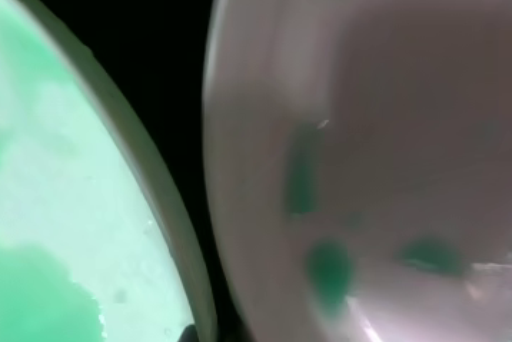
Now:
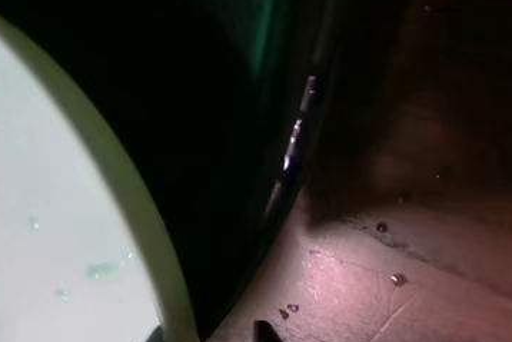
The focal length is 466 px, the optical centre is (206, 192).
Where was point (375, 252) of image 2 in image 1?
out of view
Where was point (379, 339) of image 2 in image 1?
out of view
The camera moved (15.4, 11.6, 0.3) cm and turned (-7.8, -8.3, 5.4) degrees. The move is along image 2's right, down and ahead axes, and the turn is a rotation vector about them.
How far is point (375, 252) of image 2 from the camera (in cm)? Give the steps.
Match in image 1: out of view, so can't triangulate
Depth by eye ≈ 10.2 cm
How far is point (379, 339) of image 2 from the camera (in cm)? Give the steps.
Match in image 1: out of view, so can't triangulate
Depth by eye ≈ 11.1 cm
